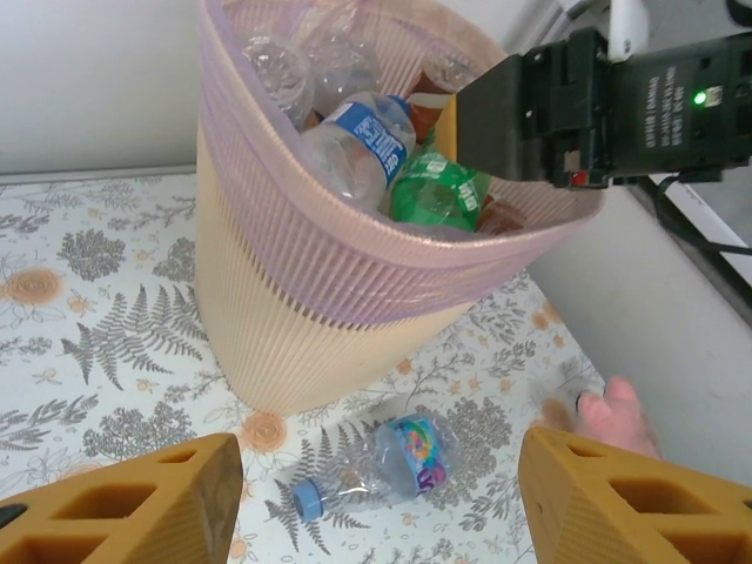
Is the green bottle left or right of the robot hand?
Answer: right
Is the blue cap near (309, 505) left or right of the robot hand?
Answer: left
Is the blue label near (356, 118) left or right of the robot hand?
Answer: left
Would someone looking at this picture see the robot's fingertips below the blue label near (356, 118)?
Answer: yes
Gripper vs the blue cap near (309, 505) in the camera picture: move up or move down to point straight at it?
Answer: down
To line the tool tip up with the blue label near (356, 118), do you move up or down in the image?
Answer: up
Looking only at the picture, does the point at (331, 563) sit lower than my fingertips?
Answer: yes
